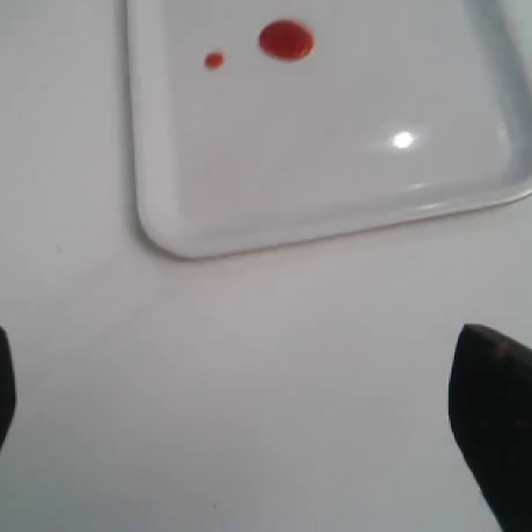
Question: To pick up the red sauce at pixel (288, 39), how wide is it across, in centimeters? Round it.
Answer: 3 cm

Question: Tell me the distance from the viewpoint to the red sauce at pixel (288, 39). Answer in centimeters. Round it.
Answer: 31 cm

Question: Tell me how far into the scene the white tray sits, measured from the camera. Answer in centimeters. Round it.
Answer: 28 cm

Question: I want to know how far the red sauce at pixel (288, 39) is from the white tray at pixel (406, 119). Answer in centimeters. Round it.
Answer: 8 cm

